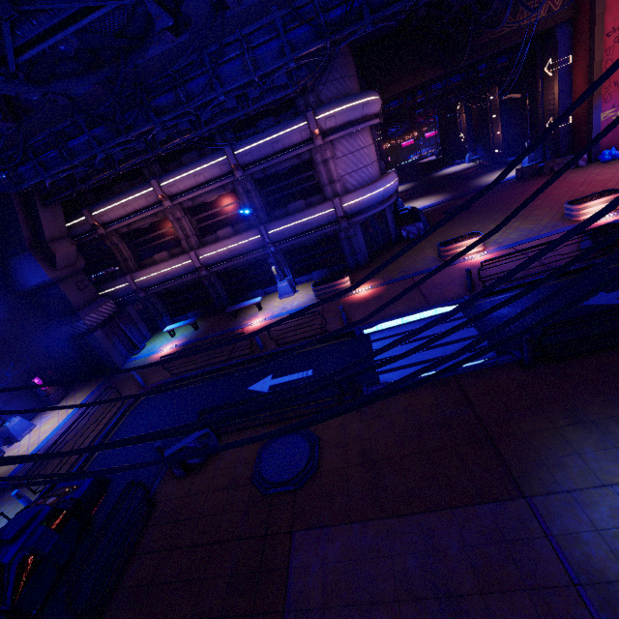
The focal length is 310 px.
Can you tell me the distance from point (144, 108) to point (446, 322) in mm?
13492

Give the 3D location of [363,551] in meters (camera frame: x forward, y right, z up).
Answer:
(6.32, 1.10, -4.94)

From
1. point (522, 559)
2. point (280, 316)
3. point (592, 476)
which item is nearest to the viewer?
point (522, 559)

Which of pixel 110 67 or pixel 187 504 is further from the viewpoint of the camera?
pixel 110 67

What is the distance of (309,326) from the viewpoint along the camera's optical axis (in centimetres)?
1447

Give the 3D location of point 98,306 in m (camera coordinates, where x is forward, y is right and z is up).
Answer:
(20.20, -13.79, 0.22)

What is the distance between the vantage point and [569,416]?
285 inches

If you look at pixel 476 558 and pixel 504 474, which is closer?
pixel 476 558

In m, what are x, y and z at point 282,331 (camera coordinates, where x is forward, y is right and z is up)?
(16.31, -1.40, -1.15)

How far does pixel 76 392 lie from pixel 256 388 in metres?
13.5

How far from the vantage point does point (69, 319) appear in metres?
19.0

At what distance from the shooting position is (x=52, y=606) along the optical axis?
7.80 metres

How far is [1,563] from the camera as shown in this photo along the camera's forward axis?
7.38 m

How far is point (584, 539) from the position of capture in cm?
533

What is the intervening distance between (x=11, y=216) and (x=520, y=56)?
36690 mm

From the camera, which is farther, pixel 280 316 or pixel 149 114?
pixel 280 316

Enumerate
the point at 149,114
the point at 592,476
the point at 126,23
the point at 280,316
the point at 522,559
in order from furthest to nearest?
1. the point at 280,316
2. the point at 149,114
3. the point at 126,23
4. the point at 592,476
5. the point at 522,559

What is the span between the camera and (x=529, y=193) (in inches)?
845

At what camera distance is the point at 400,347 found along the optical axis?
39.3ft

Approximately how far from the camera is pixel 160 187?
18.3 meters

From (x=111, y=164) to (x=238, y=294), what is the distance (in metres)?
10.5

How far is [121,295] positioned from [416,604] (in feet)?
76.7

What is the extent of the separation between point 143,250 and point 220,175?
8018 mm
